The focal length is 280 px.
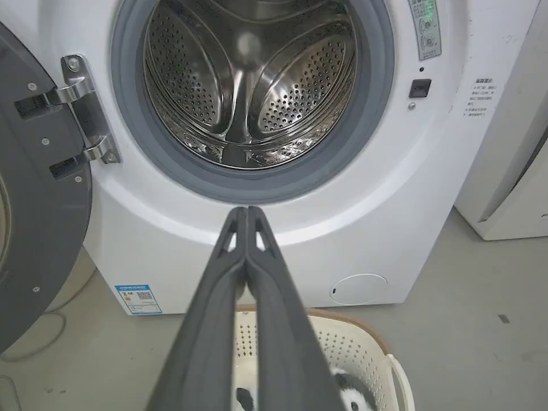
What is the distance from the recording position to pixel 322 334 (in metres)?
0.497

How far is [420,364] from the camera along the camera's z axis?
554 millimetres

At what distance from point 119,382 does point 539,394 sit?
0.783m

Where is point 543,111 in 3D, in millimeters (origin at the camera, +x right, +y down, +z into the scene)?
(555, -194, 582)

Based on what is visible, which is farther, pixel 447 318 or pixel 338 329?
pixel 447 318

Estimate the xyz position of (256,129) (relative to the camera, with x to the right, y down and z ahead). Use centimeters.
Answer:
(-3.3, -13.2, 48.3)

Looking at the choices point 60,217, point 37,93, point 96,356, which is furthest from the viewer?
point 96,356

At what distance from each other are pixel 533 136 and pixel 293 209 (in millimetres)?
576

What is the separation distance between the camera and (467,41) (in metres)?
0.305

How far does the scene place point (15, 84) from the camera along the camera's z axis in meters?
0.240

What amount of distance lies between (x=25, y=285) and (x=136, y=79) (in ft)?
0.951

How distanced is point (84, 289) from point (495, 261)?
1.073 m

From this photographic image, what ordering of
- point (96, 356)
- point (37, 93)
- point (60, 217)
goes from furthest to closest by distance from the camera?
point (96, 356) > point (60, 217) > point (37, 93)

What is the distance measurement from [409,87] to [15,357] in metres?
0.907

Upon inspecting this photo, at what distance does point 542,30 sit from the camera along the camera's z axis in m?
0.548

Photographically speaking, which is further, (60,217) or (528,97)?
(528,97)

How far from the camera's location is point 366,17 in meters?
0.296

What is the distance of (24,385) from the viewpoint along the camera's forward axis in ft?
1.687

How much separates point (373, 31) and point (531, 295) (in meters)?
0.725

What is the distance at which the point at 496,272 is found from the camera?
722 mm

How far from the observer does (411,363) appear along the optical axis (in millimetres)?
555

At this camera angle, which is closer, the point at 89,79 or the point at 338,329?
the point at 89,79

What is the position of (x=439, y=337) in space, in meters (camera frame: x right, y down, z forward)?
(0.341, 0.272, 0.596)
